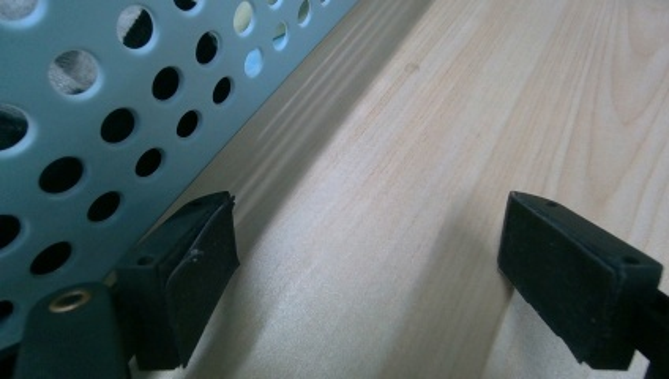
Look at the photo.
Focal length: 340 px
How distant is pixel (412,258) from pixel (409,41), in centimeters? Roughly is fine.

10 centimeters.

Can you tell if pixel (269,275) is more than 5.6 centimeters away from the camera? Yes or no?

Yes.

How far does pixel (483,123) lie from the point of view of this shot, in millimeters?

128 millimeters.

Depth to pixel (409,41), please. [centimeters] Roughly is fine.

15 centimeters.

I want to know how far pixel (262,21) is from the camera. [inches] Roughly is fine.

4 inches.

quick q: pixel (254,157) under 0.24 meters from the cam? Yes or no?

Yes.

